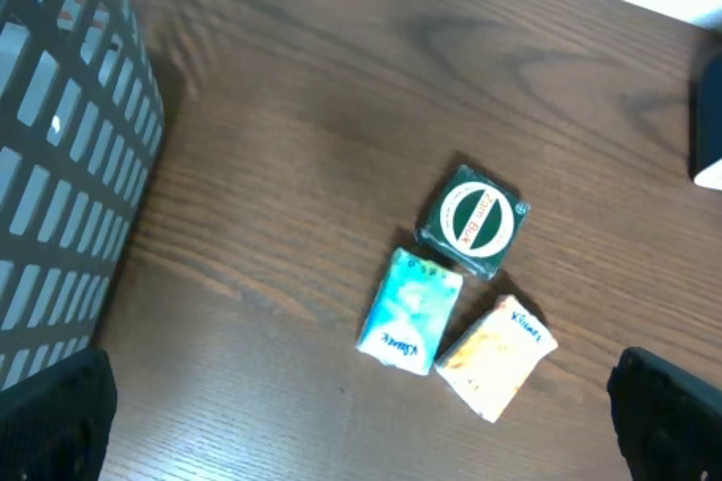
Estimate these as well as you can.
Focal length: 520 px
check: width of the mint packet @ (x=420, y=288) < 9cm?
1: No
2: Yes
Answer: 2
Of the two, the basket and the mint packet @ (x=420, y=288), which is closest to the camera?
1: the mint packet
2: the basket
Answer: 2
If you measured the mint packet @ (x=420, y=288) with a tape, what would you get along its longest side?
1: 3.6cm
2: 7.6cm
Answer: 2
